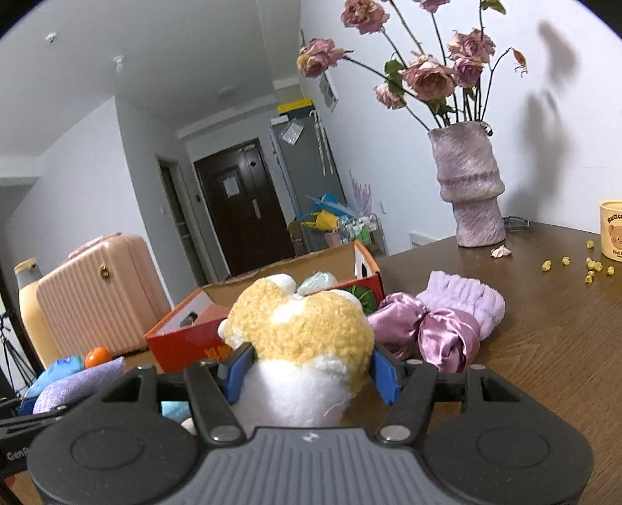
In the depth comparison of the spot at pixel (162,193) and the spot at pixel (468,76), the closer one is the spot at pixel (468,76).
In this image, the depth of the spot at pixel (180,395) is roughly 0.09 metres.
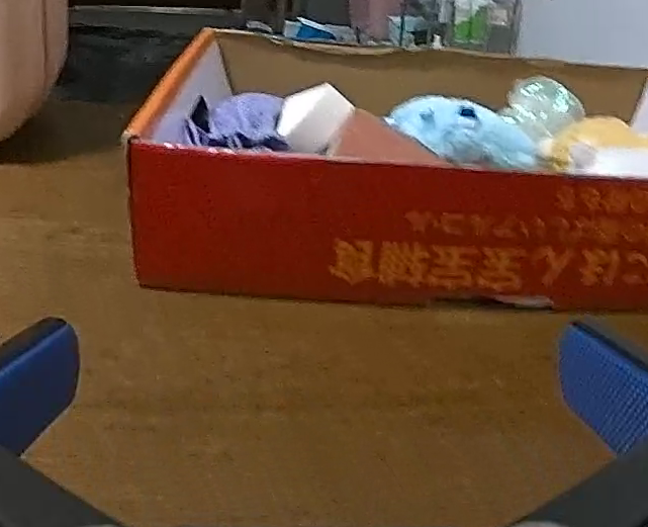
In the depth comparison of the spot at pixel (111,481) and the spot at pixel (402,57), the closer one is the spot at pixel (111,481).
In this image, the depth of the spot at pixel (228,473) is roughly 0.24 metres.
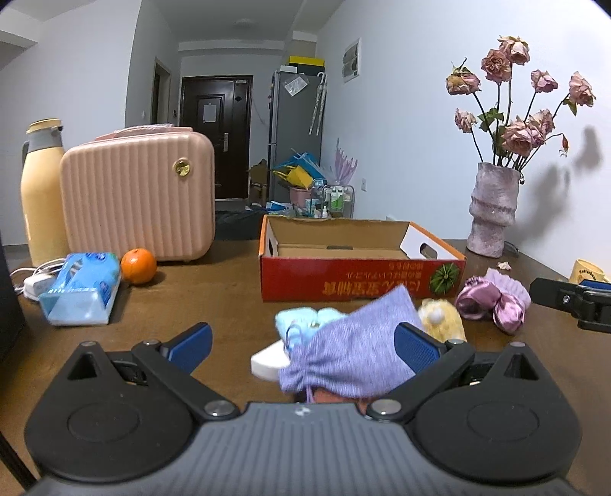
In the depth comparison of the spot at pixel (434,123) and the spot at pixel (207,294), the closer one is the spot at pixel (207,294).
In this image, the depth of the spot at pixel (84,134) is roughly 1.93 metres.
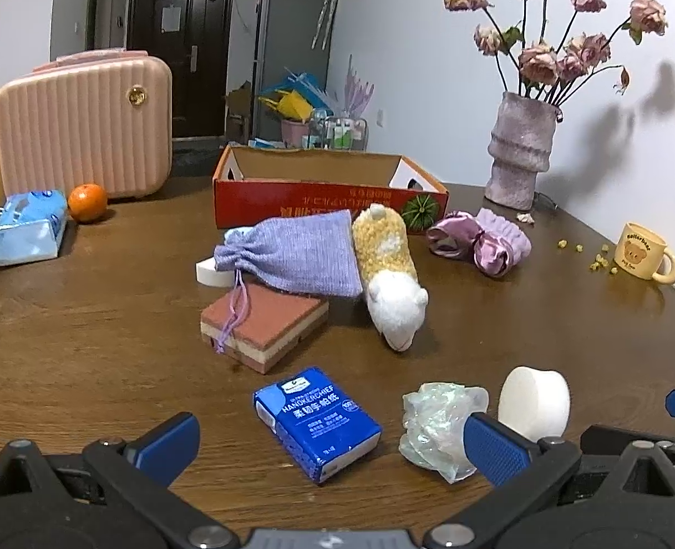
In the depth comparison of the spot at pixel (299,184) and the spot at pixel (461,150), the closer one is the spot at pixel (299,184).
In this image, the depth of the spot at pixel (395,122) is roughly 1.91 metres.
